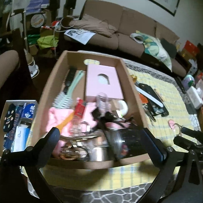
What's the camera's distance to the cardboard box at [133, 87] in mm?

Somewhere near 264 mm.

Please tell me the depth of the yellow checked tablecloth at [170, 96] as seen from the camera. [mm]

The camera is 459 mm from the yellow checked tablecloth at [170, 96].

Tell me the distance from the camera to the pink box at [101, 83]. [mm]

Somewhere near 323 mm.

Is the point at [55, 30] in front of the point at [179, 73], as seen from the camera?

yes

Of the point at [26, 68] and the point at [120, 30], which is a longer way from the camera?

The point at [120, 30] sits farther back.

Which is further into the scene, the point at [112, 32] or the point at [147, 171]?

The point at [112, 32] is further.

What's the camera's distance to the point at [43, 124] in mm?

It's roughly 160 mm from the lens.

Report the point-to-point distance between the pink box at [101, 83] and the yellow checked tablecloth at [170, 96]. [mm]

429 mm

